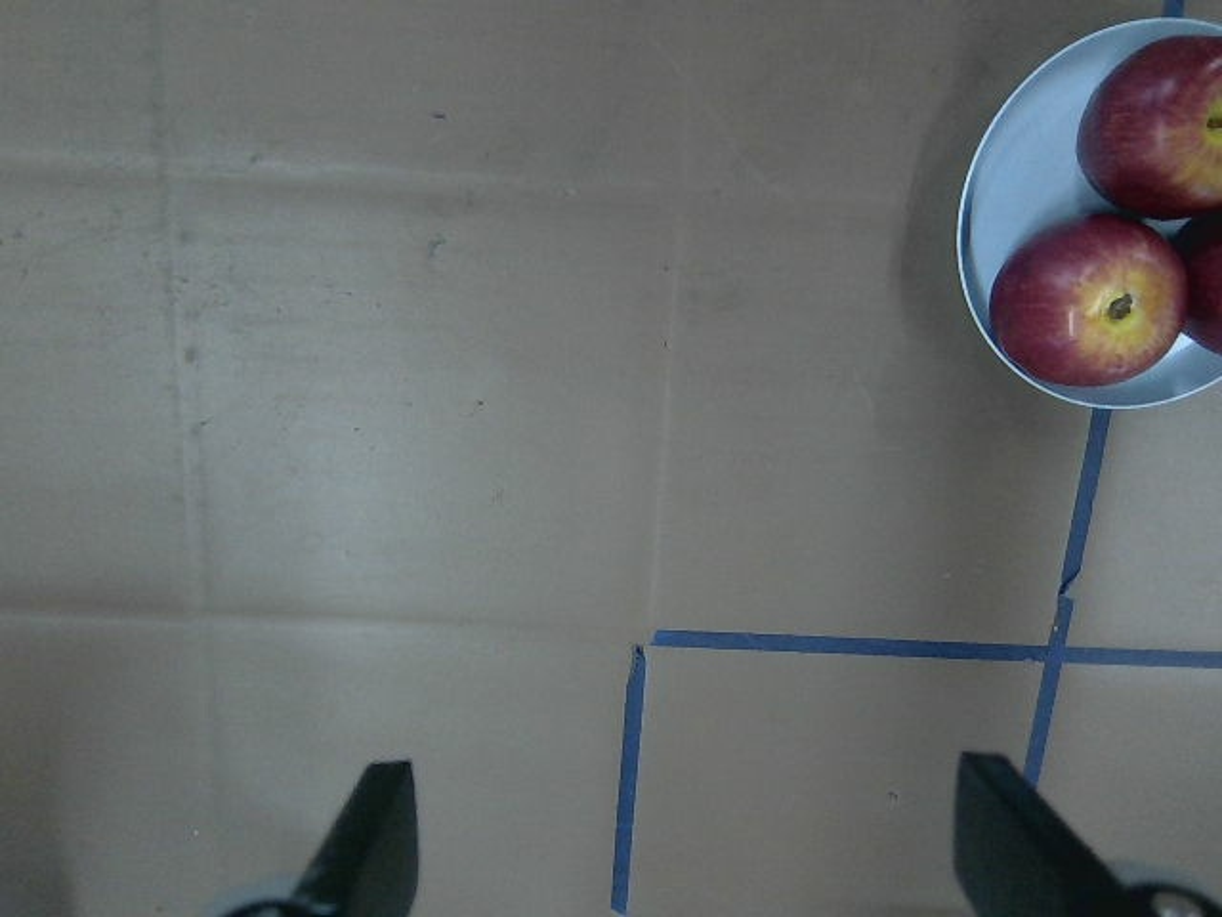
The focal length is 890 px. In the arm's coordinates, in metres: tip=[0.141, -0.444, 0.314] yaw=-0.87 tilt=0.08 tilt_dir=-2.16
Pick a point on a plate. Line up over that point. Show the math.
Plate: at (1024, 186)
Going straight down, the gripper lands at: (629, 465)
Gap right in the image ≈ 0.195 m
Gap up in the image ≈ 0.136 m
Image right, in the arm's axes = (cos(yaw), sin(yaw)) = (cos(-0.87), sin(-0.87)) = (0.645, -0.764)
Image up, in the arm's axes = (-sin(yaw), cos(yaw)) = (0.764, 0.645)
Move = gap right · image right + gap up · image up = 0.195 · (0.645, -0.764) + 0.136 · (0.764, 0.645) = (0.230, -0.061) m
Target = tip + move = (0.141, -0.444) + (0.230, -0.061) = (0.371, -0.505) m
Length of the move = √(0.230² + (-0.061)²) = 0.238 m
Lined up to begin with (within 0.02 m)? 0.238 ≥ 0.02, so no
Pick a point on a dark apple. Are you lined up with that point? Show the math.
Dark apple: at (1089, 300)
Going straight down, the gripper lands at: (629, 465)
Gap right in the image ≈ 0.200 m
Gap up in the image ≈ 0.082 m
Image right, in the arm's axes = (cos(yaw), sin(yaw)) = (cos(-0.87), sin(-0.87)) = (0.645, -0.764)
Image up, in the arm's axes = (-sin(yaw), cos(yaw)) = (0.764, 0.645)
Move = gap right · image right + gap up · image up = 0.200 · (0.645, -0.764) + 0.082 · (0.764, 0.645) = (0.192, -0.100) m
Target = tip + move = (0.141, -0.444) + (0.192, -0.100) = (0.333, -0.544) m
Length of the move = √(0.192² + (-0.100)²) = 0.216 m
Lined up (within 0.02 m)? 0.216 ≥ 0.02, so no
